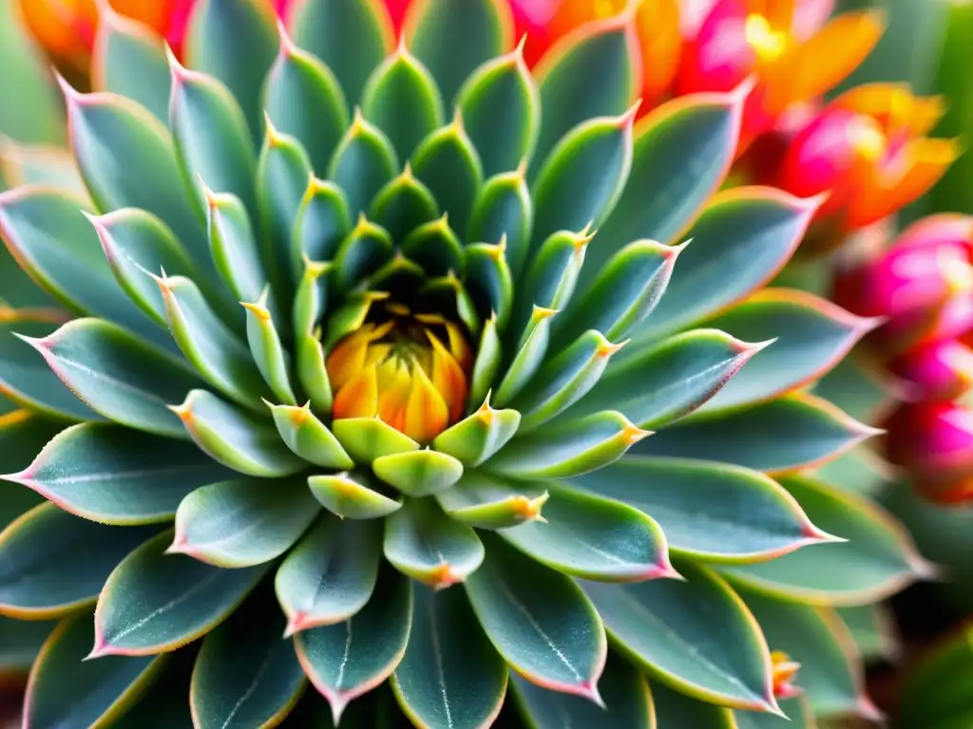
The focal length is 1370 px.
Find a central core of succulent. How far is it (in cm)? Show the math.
Position in the image: (402, 370)
Edges: (326, 361), (467, 378)
Apparent span = √((467 − 326)² + (378 − 361)²) = 142 px
Actual span ≈ 2.1 cm
Depth = focal length × actual span / apparent span = 1370 × 2.1 / 142 = 20.3 cm
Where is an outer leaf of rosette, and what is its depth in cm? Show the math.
Position in the image: (673, 171)
Edges: (586, 286), (748, 82)
Apparent span = √((748 − 586)² + (286 − 82)²) = 260 px
Actual span ≈ 3.8 cm
Depth = focal length × actual span / apparent span = 1370 × 3.8 / 260 = 20.0 cm
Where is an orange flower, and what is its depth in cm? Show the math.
Position in the image: (867, 154)
Edges: (785, 189), (941, 115)
Apparent span = √((941 − 785)² + (189 − 115)²) = 173 px
Actual span ≈ 2.8 cm
Depth = focal length × actual span / apparent span = 1370 × 2.8 / 173 = 22.2 cm
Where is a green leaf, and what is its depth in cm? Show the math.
Position in the image: (708, 507)
Edges: (574, 479), (833, 537)
Apparent span = √((833 − 574)² + (537 − 479)²) = 265 px
Actual span ≈ 3.7 cm
Depth = focal length × actual span / apparent span = 1370 × 3.7 / 265 = 19.1 cm
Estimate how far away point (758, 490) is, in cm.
18.6
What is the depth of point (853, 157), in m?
0.214
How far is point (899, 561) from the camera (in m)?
0.204
